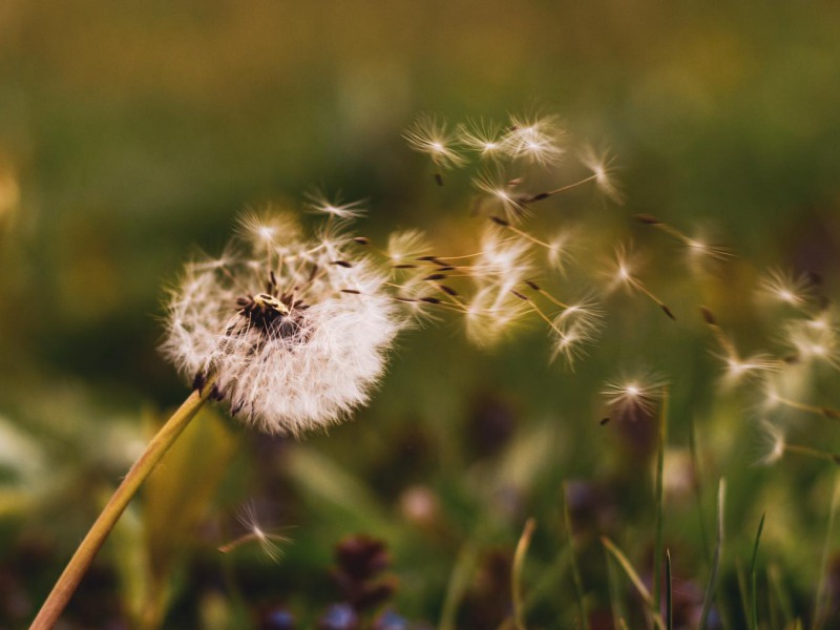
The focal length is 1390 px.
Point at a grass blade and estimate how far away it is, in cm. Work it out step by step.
Position in the image: (659, 501)
Endpoints: (657, 608), (664, 387)
Apparent span = √((664 - 657)² + (608 - 387)²) = 221 px
Physical span ≈ 4.2 cm
Depth = focal length · physical span / apparent span = 1390 · 4.2 / 221 = 26.4 cm
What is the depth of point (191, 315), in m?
0.265
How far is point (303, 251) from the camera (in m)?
0.254
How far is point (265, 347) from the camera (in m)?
0.235
